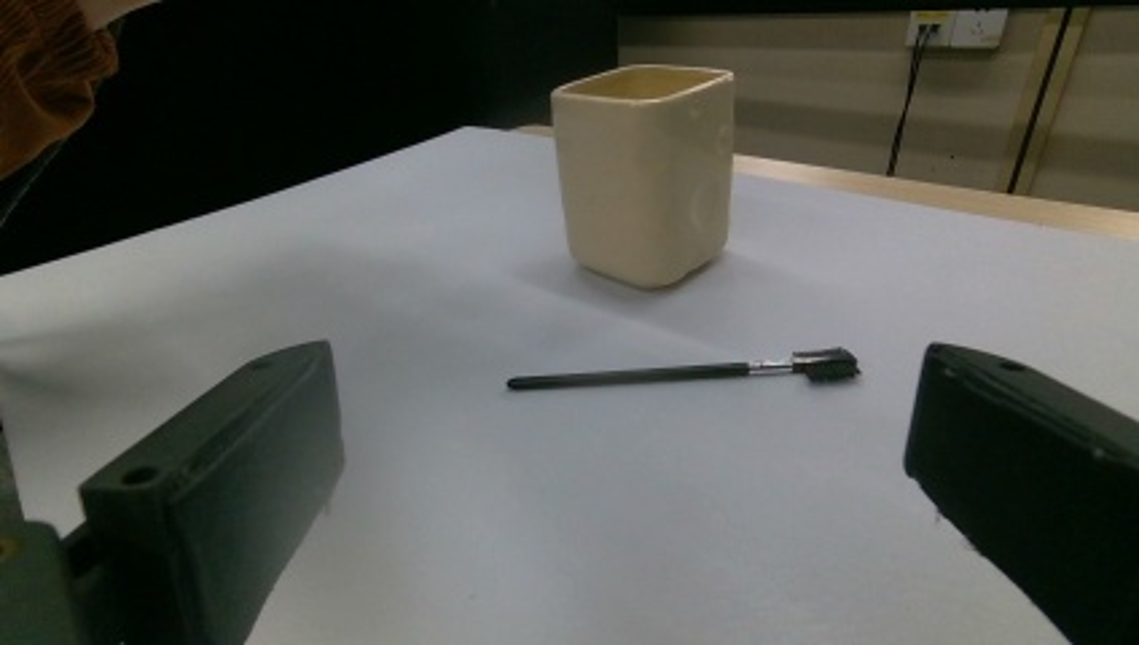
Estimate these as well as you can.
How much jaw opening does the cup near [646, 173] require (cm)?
9.9cm
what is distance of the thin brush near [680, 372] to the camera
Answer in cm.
27.4cm
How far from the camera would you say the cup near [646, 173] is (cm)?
29.8cm
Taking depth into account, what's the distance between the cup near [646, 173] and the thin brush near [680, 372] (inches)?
4.1in
